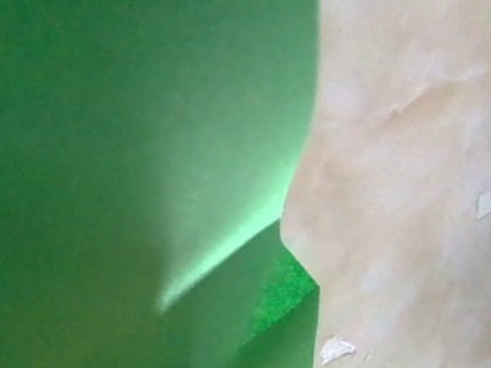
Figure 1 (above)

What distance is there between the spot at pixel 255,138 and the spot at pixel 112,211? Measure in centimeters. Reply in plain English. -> About 2.2 centimeters apart.
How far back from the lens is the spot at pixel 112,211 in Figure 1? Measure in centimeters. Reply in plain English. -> I'd say 7.0 centimeters.
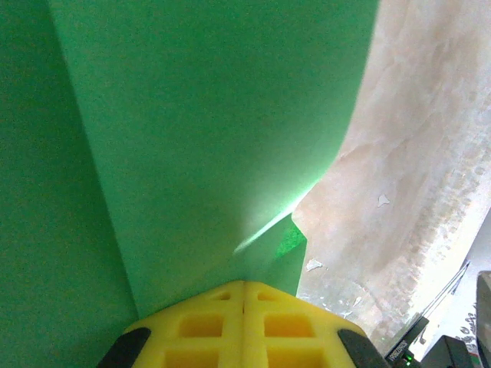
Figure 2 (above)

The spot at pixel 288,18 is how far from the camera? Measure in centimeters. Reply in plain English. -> Close to 6.3 centimeters.
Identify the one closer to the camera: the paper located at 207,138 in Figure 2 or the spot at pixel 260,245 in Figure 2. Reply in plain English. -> That's the paper located at 207,138 in Figure 2.
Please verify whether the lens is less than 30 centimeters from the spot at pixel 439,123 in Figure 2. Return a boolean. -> True
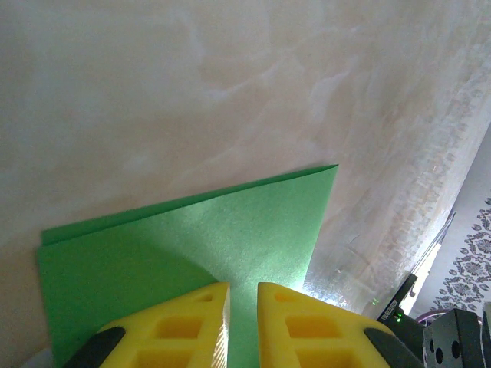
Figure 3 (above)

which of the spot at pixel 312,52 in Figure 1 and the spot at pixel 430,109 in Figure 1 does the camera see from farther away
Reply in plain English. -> Looks like the spot at pixel 430,109 in Figure 1.
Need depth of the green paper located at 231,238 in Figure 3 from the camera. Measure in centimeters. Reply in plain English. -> It's about 8.5 centimeters away.
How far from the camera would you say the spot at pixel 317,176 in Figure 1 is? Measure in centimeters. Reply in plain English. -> It's about 9.8 centimeters away.
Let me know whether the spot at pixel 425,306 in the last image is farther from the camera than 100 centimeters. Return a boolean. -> False
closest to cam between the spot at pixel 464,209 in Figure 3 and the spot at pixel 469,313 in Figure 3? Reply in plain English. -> The spot at pixel 469,313 in Figure 3 is in front.
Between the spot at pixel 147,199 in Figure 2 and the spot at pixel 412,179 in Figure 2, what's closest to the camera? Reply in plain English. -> The spot at pixel 147,199 in Figure 2 sits closer.
